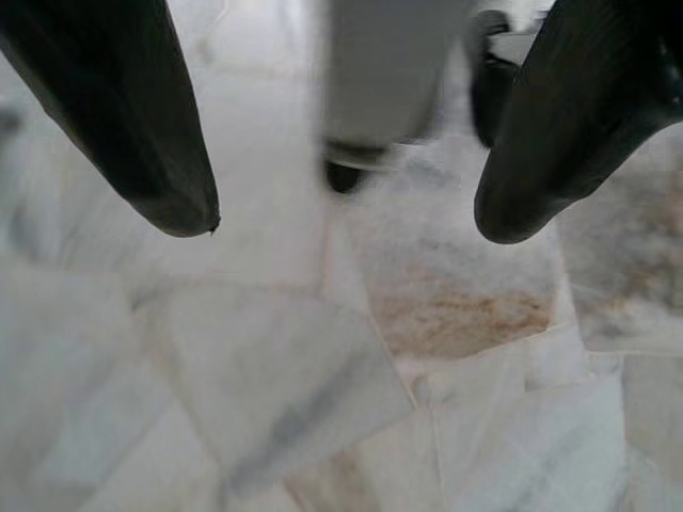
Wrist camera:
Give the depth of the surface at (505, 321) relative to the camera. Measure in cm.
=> Maybe 67.6 cm.
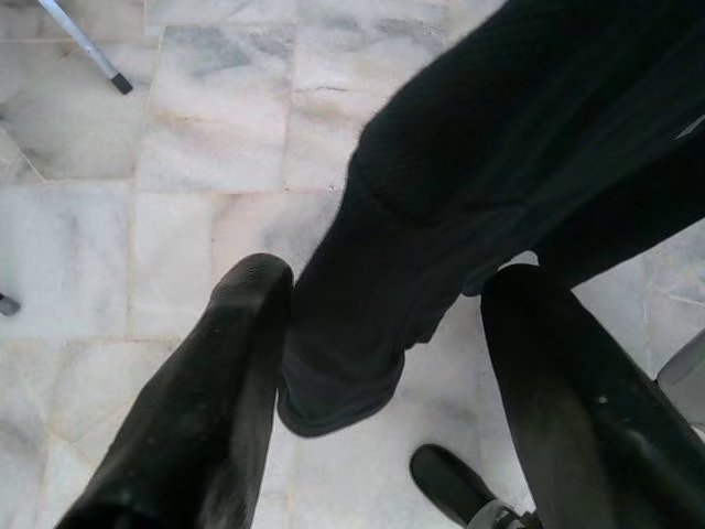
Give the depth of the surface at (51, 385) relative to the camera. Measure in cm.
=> Maybe 69.2 cm.
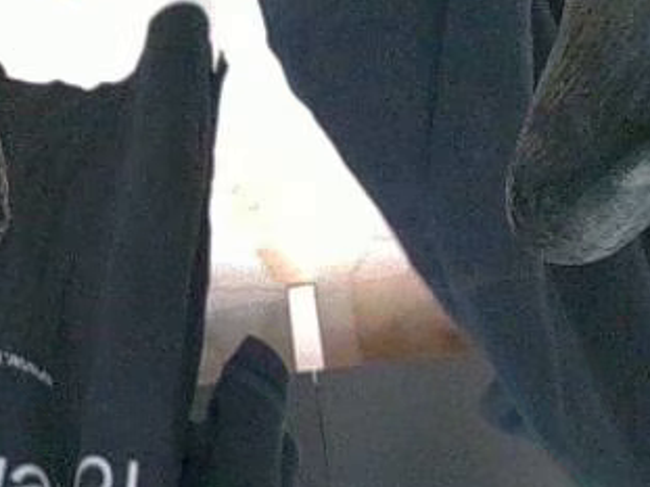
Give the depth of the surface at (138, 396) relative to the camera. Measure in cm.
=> Maybe 43.7 cm.
